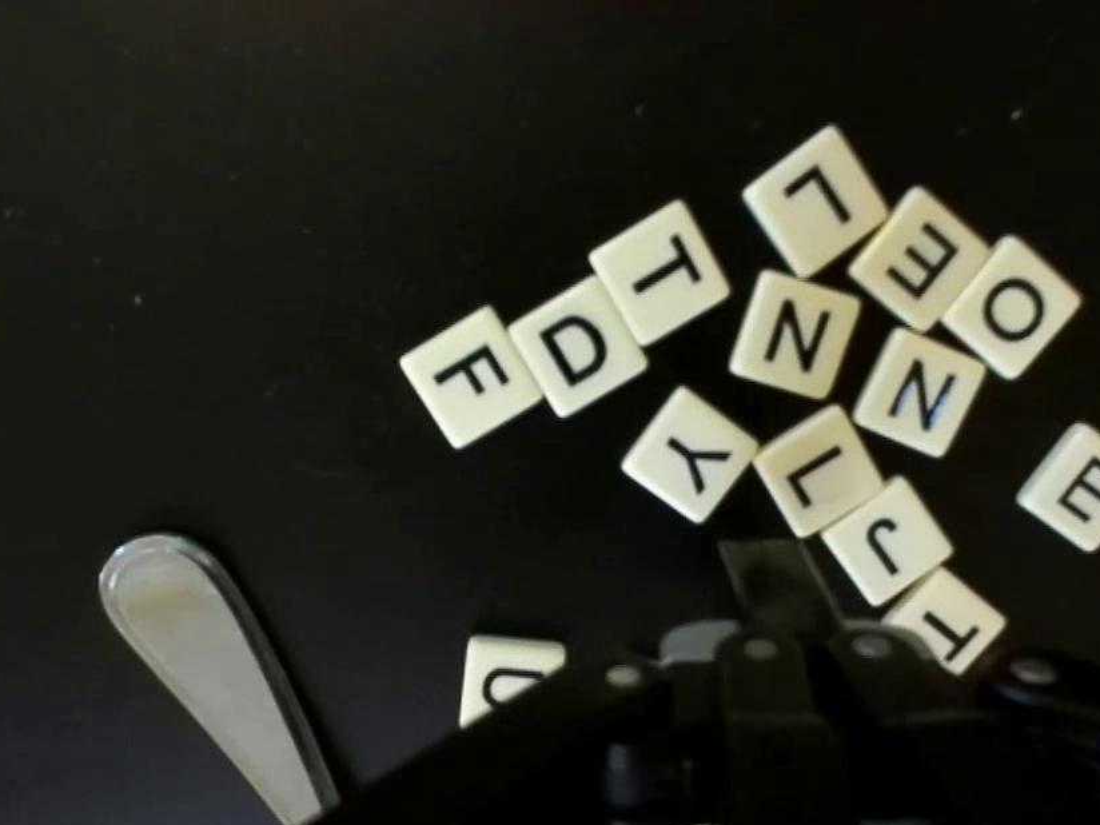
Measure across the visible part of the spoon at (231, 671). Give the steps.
True size ≈ 2.1 cm
Opposite edges: (187, 710), (269, 640)
Apparent size = √((269 − 187)² + (710 − 640)²) = 108 px
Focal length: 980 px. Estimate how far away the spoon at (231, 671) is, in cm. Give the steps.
Distance from the camera = focal length × true size / apparent size = 980 × 2.1 / 108 = 19.1 cm
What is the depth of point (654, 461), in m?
0.18
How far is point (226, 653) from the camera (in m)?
0.18
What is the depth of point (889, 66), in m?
0.17
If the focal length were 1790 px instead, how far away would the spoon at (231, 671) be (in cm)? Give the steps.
Distance from the camera = focal length × true size / apparent size = 1790 × 2.1 / 108 = 34.8 cm
